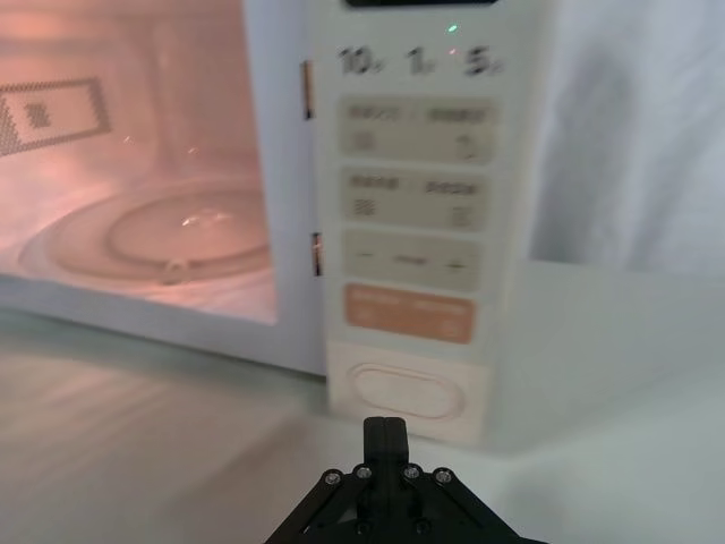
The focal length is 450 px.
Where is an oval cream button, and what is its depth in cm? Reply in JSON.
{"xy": [407, 392], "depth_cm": 21.9}
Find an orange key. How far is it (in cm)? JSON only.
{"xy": [407, 315], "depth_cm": 19.8}
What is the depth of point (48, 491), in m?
0.219
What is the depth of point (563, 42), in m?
0.417
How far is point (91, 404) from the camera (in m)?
0.270
